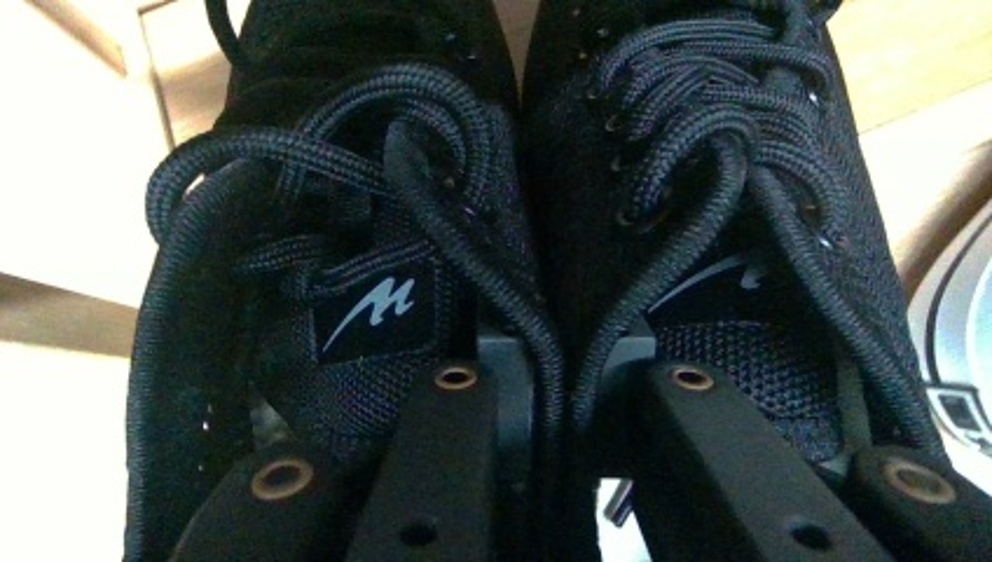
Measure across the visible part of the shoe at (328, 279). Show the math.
Physical span: about 6.2 cm
Edge pixels: (150, 279), (534, 279)
Span in pixels = 534 - 150 = 384 px
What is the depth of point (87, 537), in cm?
18.0
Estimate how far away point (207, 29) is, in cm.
22.7
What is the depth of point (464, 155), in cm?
9.0
